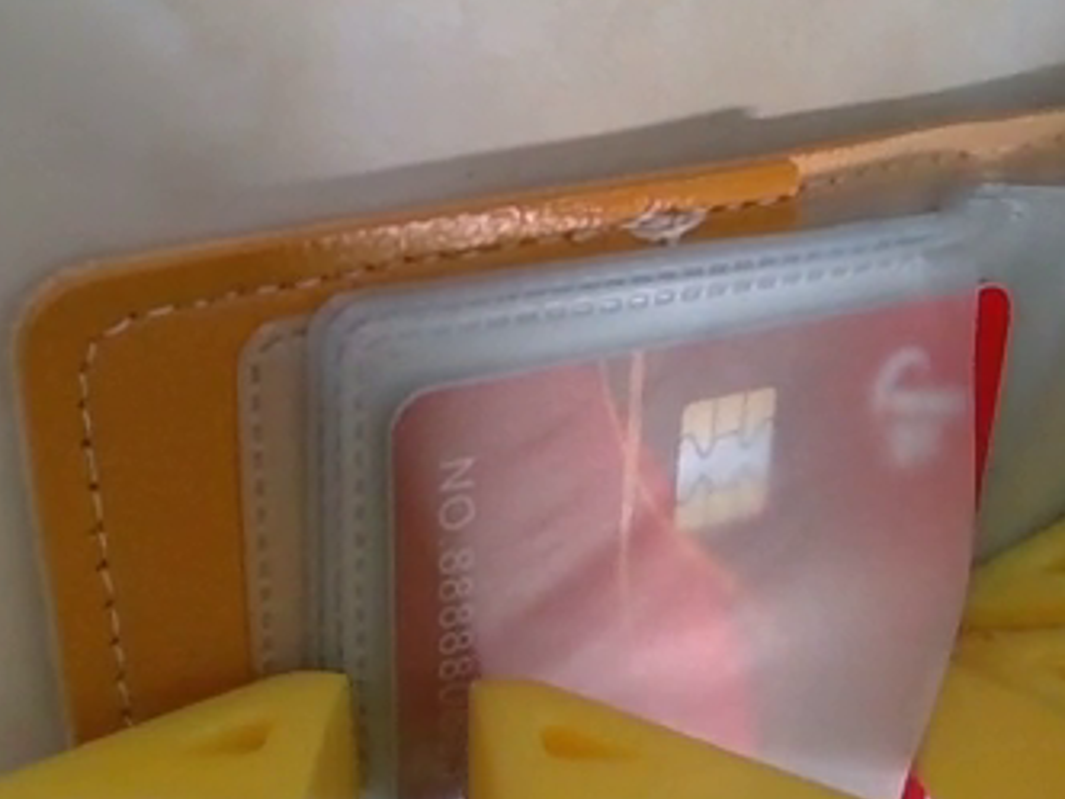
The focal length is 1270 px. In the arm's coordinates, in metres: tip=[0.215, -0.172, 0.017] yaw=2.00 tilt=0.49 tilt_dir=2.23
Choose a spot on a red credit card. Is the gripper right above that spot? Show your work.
Red credit card: pixel (713, 537)
Going straight down, the gripper lands at: (406, 734)
Gap right in the image ≈ 0.024 m
Gap up in the image ≈ 0.012 m
Image right, in the arm's axes = (cos(yaw), sin(yaw)) = (cos(2.00), sin(2.00)) = (-0.416, 0.909)
Image up, in the arm's axes = (-sin(yaw), cos(yaw)) = (-0.909, -0.416)
Move = gap right × image right + gap up × image up = 0.024 × (-0.416, 0.909) + 0.012 × (-0.909, -0.416) = (-0.021, 0.017) m
New position = tip + move = (0.215, -0.172) + (-0.021, 0.017) = (0.194, -0.155) m
Length of the move = √((-0.021)² + 0.017²) = 0.027 m
Lined up (within 0.02 m)? 0.027 ≥ 0.02, so no
